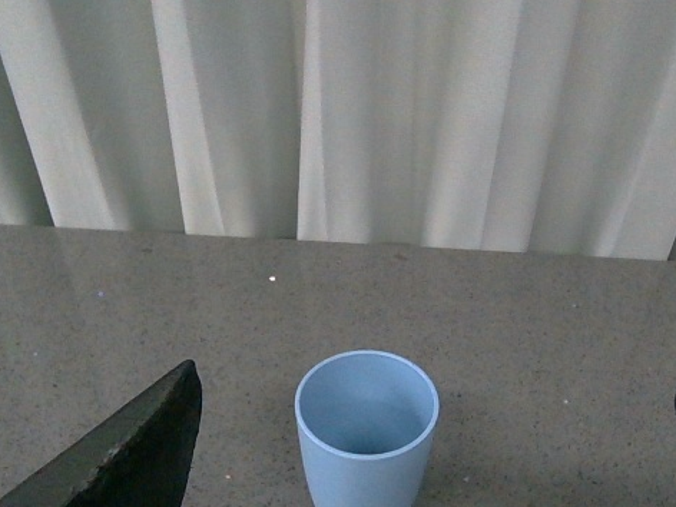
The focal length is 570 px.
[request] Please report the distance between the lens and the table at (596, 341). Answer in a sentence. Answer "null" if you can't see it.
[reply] The photo places the table at (596, 341) at a depth of 0.512 m.
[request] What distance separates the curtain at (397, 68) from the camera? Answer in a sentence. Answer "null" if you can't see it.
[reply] In camera coordinates, the curtain at (397, 68) has a depth of 0.572 m.
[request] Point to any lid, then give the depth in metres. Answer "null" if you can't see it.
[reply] null
